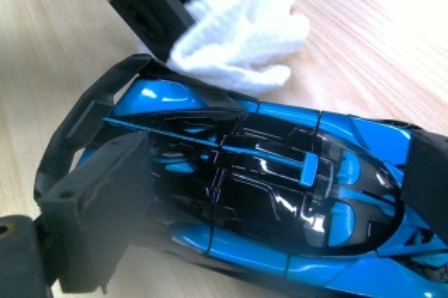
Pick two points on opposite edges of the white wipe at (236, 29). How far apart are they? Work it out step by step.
Real size ~ 5.0 cm
Opposite edges: (186, 8), (290, 53)
Apparent size = sqrt((290 - 186)**2 + (53 - 8)**2) = 113 px
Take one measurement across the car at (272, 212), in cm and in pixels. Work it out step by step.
Real size ~ 6.1 cm
Opposite edges: (257, 275), (299, 108)
Apparent size = sqrt((299 - 257)**2 + (275 - 108)**2) = 172 px
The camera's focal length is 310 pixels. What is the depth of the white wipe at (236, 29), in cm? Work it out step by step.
Distance from the camera = focal length * real size / apparent size = 310 * 5.0 / 113 = 13.7 cm
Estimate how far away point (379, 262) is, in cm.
9.0
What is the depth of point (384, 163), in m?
0.11
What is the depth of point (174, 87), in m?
0.12
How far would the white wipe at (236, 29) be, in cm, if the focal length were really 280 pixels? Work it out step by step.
Distance from the camera = focal length * real size / apparent size = 280 * 5.0 / 113 = 12.4 cm
